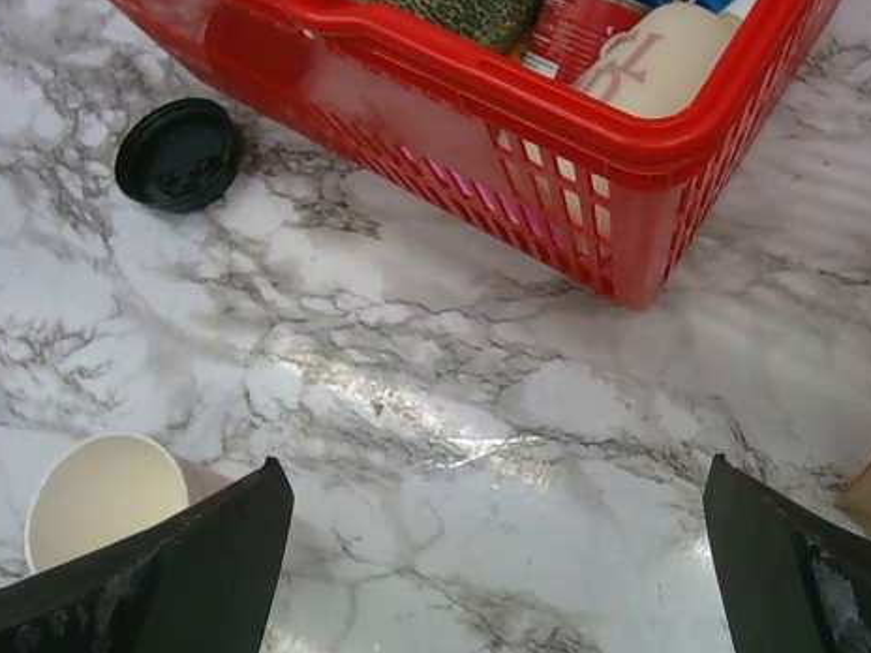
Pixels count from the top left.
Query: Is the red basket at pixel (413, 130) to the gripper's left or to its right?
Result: For the red basket at pixel (413, 130), it's left.
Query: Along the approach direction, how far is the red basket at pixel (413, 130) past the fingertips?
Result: I'd say 23.2 cm.
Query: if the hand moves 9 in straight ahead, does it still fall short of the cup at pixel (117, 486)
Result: No
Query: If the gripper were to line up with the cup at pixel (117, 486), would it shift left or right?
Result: Left, judging by the image.
